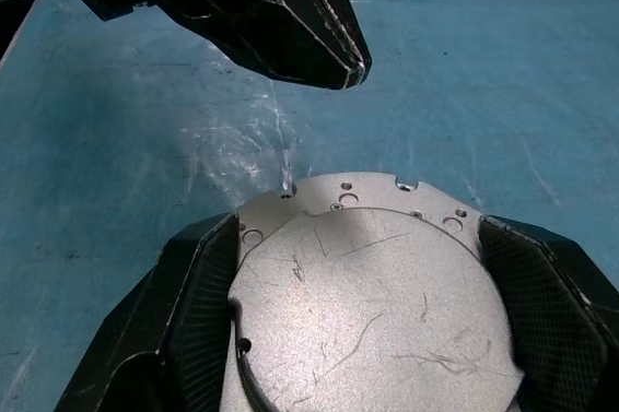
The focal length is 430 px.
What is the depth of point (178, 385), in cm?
6.1
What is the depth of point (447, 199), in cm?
10.6
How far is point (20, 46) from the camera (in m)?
0.220
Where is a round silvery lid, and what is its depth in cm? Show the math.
Pixel: (373, 332)
Edges: (240, 310), (505, 312)
Apparent span = √((505 - 240)² + (312 - 310)²) = 265 px
Actual span ≈ 5.1 cm
Depth = focal length × actual span / apparent span = 430 × 5.1 / 265 = 8.3 cm
